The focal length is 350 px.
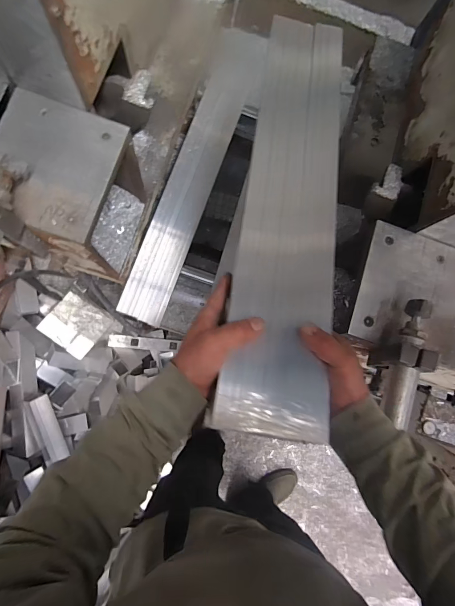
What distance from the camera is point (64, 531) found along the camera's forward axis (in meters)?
0.312

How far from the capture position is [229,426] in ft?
1.209

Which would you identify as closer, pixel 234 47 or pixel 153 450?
pixel 153 450

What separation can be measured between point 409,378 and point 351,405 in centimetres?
12.1

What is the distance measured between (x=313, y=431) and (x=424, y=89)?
66.0 centimetres

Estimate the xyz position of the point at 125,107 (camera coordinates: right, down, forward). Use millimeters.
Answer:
(-160, -307, 544)

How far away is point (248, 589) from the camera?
303mm

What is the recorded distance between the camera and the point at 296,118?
547mm

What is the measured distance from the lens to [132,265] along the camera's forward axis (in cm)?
77.8

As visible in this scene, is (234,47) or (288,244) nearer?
(288,244)

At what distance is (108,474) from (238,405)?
0.481 feet

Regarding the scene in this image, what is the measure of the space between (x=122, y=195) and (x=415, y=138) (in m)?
0.561

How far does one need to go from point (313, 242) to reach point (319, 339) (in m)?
0.136

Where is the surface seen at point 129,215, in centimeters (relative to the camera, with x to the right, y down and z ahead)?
(-20.3, -18.2, 72.1)

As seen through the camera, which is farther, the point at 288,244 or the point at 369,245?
the point at 369,245

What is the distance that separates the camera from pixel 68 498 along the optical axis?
1.050 feet

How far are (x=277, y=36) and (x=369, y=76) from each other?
36.0 centimetres

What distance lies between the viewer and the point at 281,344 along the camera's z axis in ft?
1.332

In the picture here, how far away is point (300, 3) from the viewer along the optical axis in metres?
1.299

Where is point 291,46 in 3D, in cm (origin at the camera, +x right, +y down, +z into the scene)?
(11.3, -45.1, 61.2)

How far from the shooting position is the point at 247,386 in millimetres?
385

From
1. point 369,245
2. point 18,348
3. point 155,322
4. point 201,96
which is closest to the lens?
point 369,245

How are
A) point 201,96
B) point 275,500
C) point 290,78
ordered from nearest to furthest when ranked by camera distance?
point 290,78 → point 201,96 → point 275,500
